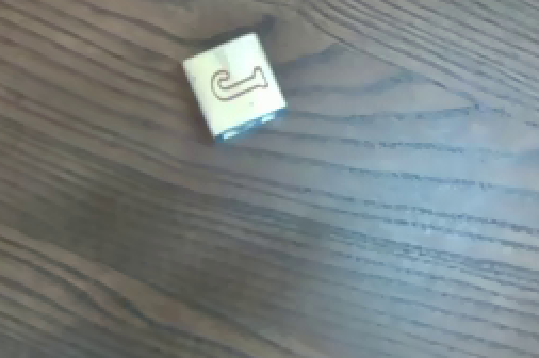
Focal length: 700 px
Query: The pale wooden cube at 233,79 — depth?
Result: 10.1 in.
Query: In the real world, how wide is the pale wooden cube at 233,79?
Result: 1.1 in.
